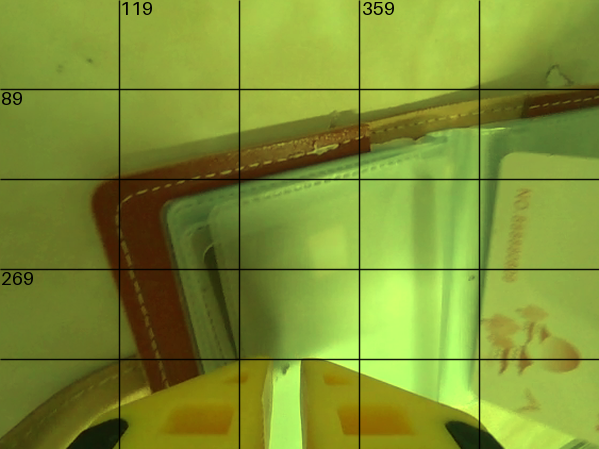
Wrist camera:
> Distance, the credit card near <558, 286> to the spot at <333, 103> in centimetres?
6.7 cm.
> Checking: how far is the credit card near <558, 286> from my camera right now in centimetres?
9.9 cm.
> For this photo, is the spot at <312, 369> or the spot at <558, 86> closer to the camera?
The spot at <312, 369>.
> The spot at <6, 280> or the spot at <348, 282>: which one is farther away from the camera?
The spot at <348, 282>.
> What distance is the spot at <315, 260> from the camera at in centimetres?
9.1 cm.
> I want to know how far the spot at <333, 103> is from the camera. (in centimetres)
8.9 cm.
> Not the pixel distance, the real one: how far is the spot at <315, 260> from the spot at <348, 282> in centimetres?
1.1 cm.
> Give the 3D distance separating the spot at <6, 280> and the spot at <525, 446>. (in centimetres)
23.0 cm.
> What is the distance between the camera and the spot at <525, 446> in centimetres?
20.4 cm.
